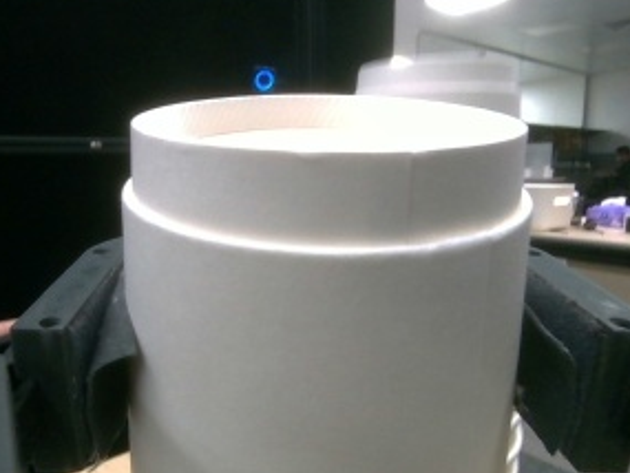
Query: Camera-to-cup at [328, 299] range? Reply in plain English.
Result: Approximately 5.6 cm.
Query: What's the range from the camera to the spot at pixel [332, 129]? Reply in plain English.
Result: Roughly 9.9 cm from the viewpoint.
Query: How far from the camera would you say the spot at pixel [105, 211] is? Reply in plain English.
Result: Somewhere near 121.2 cm.
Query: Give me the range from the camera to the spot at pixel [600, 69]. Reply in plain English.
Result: Around 467.5 cm.
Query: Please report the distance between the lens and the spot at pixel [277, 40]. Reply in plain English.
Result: Approximately 148.9 cm.
